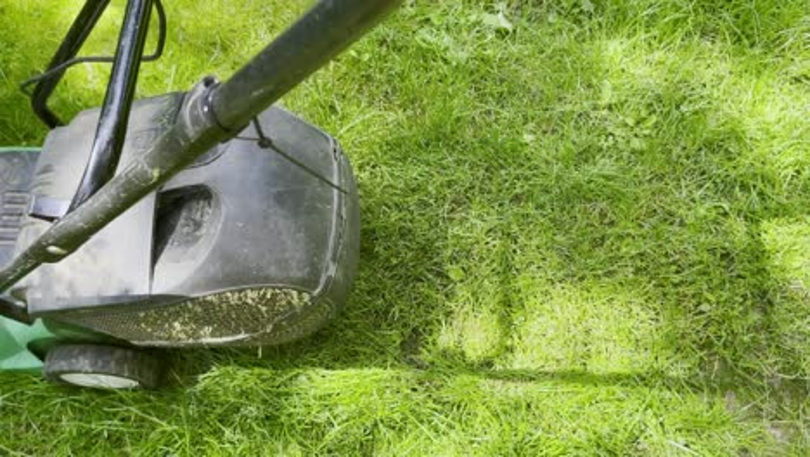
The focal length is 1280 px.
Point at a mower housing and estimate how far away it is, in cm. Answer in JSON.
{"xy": [201, 236], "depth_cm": 157.4}
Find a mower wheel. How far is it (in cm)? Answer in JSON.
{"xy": [102, 367], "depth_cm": 169.2}
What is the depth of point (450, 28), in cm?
206.4
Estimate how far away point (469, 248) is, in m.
1.911
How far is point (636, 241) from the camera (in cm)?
190.0
